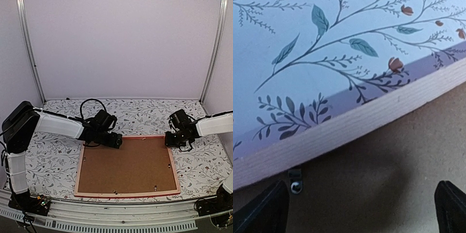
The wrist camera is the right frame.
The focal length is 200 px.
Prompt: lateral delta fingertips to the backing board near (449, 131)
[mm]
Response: 60 millimeters to the right.

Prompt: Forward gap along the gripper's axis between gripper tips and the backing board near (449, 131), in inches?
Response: Approx. 1.5 inches.

